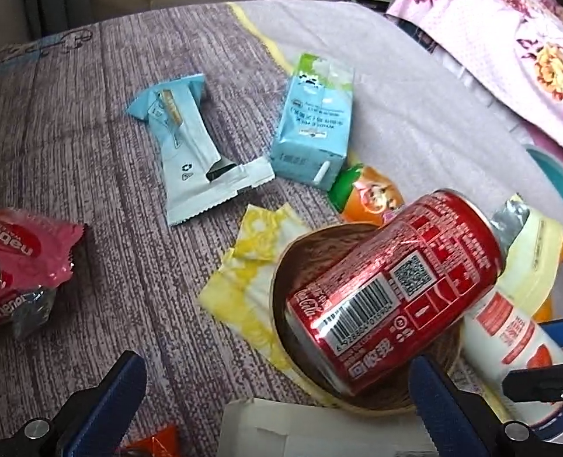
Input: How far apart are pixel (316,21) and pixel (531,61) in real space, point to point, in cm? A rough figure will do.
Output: About 45 centimeters.
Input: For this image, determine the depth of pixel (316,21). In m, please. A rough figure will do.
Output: About 0.42 meters.
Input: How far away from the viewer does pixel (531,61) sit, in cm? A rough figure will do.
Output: About 52 centimeters.
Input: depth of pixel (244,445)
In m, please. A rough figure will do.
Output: About 0.15 meters.
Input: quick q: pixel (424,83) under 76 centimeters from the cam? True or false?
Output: True.
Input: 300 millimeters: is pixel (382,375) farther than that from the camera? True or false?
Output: False.
